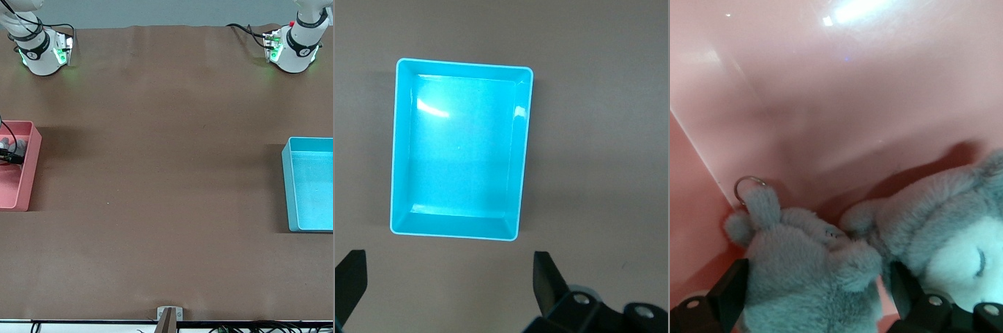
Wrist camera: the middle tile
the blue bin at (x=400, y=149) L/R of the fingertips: left
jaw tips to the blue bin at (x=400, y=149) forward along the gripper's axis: 39.3 cm
